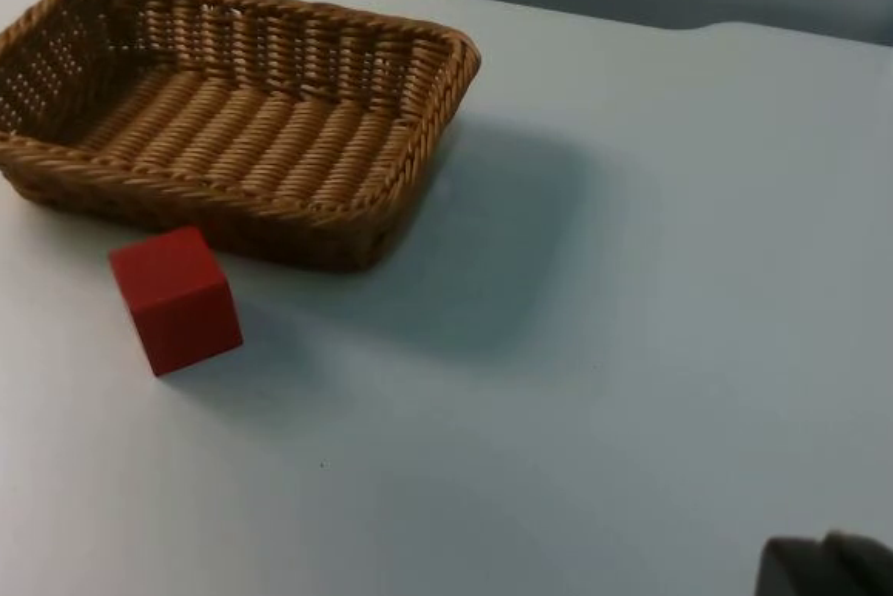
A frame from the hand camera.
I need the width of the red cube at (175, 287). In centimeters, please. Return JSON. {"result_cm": 4.8}
